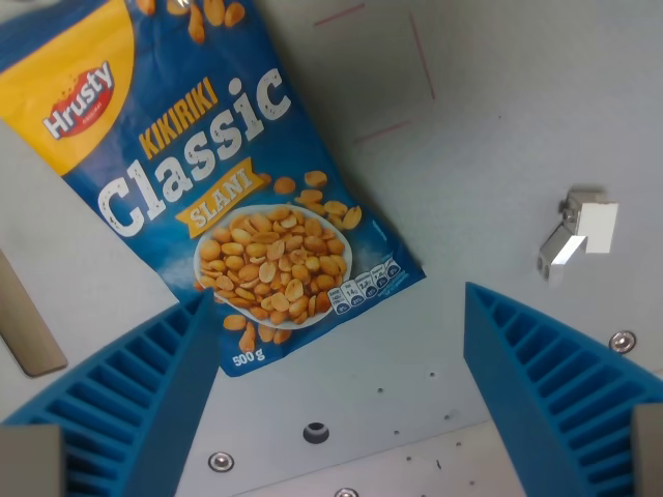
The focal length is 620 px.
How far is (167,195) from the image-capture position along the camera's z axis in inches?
10.70

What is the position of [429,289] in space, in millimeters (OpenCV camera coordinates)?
(47, 17, 311)

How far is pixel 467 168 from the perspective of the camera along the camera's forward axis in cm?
28.6

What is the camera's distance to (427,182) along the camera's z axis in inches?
11.35

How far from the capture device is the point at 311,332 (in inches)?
12.03

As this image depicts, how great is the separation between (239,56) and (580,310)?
0.674ft

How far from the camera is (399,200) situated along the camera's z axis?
11.49 inches

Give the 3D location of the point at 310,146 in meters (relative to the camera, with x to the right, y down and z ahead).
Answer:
(-0.010, -0.045, 0.261)

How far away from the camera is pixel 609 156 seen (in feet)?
0.933

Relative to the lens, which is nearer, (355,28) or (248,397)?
(355,28)

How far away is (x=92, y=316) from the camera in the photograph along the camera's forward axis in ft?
1.020

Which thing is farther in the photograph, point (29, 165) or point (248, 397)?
point (248, 397)

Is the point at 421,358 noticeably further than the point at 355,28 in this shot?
Yes

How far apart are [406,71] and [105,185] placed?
0.138 m

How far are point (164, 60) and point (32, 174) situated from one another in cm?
8.4

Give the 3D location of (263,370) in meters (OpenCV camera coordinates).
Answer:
(-0.037, 0.060, 0.328)

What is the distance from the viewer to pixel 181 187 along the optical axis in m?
0.270

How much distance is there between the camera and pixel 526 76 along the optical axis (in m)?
0.269

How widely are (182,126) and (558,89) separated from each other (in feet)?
0.527

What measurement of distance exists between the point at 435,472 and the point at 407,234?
5.88 inches

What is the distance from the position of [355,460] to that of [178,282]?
148 mm
